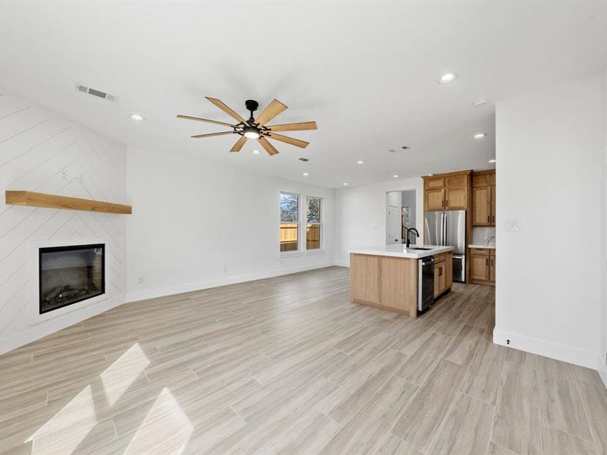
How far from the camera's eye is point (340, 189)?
8.85m

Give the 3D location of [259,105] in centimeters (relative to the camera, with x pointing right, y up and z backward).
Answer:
(-52, 142, -293)

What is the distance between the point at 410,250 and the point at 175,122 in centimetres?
406

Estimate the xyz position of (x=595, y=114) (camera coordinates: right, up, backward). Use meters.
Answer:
(2.72, 1.05, -2.37)

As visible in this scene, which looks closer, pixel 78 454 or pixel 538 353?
pixel 78 454

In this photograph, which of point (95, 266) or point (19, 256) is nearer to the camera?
point (19, 256)

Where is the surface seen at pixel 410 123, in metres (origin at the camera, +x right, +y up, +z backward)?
(1.46, 1.42, -3.47)

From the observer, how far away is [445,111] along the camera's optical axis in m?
3.09

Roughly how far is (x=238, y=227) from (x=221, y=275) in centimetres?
119

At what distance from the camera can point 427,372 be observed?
2.32 metres

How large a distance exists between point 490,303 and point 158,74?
580 centimetres

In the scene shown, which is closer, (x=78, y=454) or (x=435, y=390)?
(x=78, y=454)

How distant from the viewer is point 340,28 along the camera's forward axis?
181cm

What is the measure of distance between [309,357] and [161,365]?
4.75ft

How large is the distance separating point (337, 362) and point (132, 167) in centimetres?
462

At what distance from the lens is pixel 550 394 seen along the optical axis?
201 centimetres

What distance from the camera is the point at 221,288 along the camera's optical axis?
5.51 meters

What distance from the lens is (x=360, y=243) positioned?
8.35 m

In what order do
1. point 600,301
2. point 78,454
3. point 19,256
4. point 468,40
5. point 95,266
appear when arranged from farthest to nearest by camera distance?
point 95,266
point 19,256
point 600,301
point 468,40
point 78,454

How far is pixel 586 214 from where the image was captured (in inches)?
94.4

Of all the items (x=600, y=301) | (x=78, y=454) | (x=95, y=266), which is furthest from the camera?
(x=95, y=266)

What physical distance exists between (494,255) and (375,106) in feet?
16.2

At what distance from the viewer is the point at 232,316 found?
3783mm
